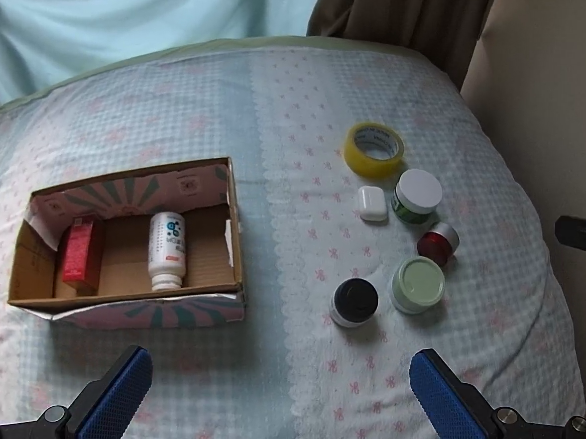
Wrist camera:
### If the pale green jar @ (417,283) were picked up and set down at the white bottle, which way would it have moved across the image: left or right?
left

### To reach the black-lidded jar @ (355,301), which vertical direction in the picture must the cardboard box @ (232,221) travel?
down

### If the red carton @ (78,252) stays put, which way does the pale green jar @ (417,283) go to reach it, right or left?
left

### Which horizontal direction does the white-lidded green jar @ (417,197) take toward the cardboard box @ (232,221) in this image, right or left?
left

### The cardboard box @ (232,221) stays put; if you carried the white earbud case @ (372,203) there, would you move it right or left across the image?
left

